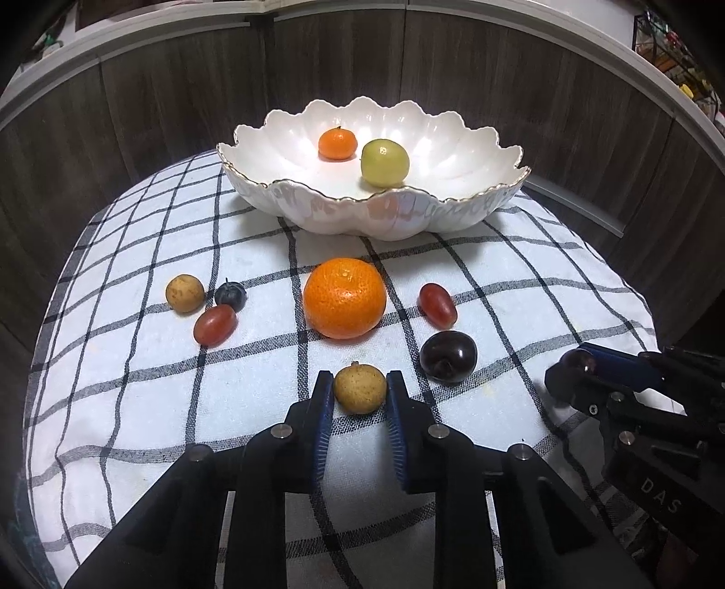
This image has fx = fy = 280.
Point (152, 260) sits nineteen centimetres from the camera.
Point (362, 178) sits twenty-six centimetres from the camera.
Point (580, 359) sits eleven centimetres from the camera.
Point (494, 379) sits fourteen centimetres from the camera.
